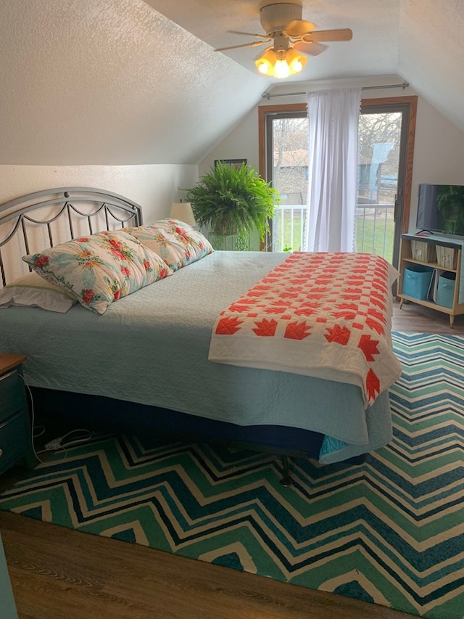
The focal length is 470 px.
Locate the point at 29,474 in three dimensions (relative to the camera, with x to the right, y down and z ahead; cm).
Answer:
(-98, 80, 227)

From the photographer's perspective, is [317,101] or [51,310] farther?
[317,101]

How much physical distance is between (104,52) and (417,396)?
8.89ft

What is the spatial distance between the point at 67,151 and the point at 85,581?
2.48m

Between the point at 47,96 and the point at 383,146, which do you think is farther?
the point at 383,146

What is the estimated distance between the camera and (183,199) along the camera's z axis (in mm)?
4930

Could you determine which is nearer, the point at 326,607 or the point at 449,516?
the point at 326,607

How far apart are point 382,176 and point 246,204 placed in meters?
1.55

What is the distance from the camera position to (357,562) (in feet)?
5.70

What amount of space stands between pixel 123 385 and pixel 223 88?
2.96 meters

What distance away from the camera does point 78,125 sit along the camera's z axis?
2.94 meters

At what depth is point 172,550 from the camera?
1.81m

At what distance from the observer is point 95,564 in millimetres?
1751

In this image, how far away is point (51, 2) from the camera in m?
2.00

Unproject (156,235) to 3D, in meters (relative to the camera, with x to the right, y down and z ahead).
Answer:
(-0.53, -0.52, 3.28)

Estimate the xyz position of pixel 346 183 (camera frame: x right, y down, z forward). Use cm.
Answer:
(117, -129, 483)

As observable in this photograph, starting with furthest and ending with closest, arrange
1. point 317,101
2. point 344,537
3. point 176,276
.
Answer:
point 317,101 → point 176,276 → point 344,537

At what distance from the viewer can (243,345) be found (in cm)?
199

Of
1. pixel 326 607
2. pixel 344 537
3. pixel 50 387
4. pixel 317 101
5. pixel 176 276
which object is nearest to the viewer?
pixel 326 607

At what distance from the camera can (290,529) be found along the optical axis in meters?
1.90

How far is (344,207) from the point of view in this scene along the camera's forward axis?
16.0 ft

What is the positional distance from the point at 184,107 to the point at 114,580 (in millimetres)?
3407

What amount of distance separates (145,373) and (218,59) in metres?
2.59
